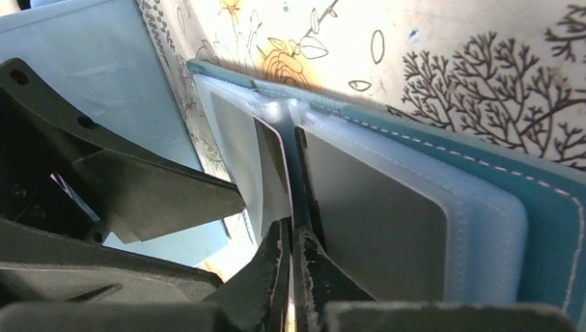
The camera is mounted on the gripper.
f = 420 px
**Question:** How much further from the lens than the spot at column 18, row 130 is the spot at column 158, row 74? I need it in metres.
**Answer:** 0.052

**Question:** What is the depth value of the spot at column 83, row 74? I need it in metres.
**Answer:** 0.212

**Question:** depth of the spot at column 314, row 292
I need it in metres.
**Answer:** 0.081

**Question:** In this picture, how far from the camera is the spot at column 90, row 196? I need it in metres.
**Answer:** 0.198

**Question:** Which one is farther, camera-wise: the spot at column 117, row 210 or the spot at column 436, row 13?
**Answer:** spot at column 117, row 210

